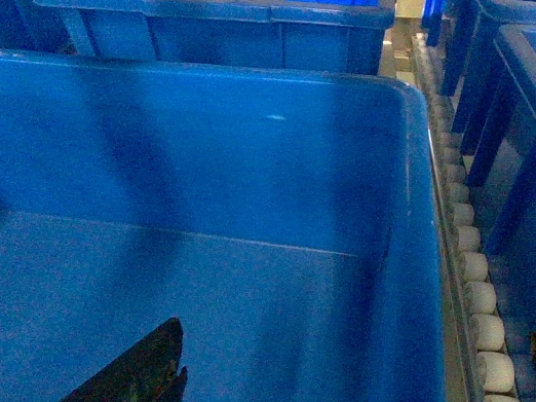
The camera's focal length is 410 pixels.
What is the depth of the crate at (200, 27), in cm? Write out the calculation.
True span ~ 32.5 cm
Edges: (67, 27), (388, 27)
Span in pixels = 388 - 67 = 321 px
Depth = focal length * true span / span in pixels = 410 * 32.5 / 321 = 41.5 cm
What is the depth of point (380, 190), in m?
0.293
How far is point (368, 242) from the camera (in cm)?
33.6
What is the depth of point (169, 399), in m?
0.090
